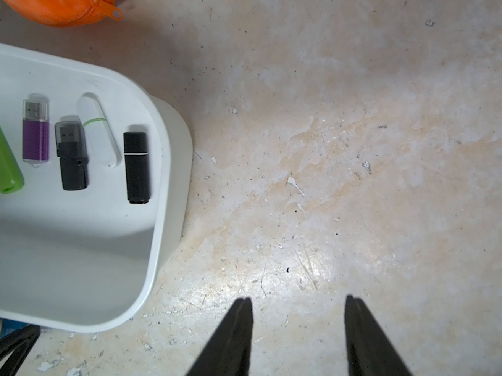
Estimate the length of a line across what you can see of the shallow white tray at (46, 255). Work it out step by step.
Actual size ~ 16.2 cm
Edge pixels: (8, 318), (62, 58)
Apparent size = sqrt((62 - 8)**2 + (318 - 58)**2) = 266 px
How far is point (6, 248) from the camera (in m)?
0.22
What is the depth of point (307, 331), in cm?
24.2
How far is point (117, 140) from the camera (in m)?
0.22
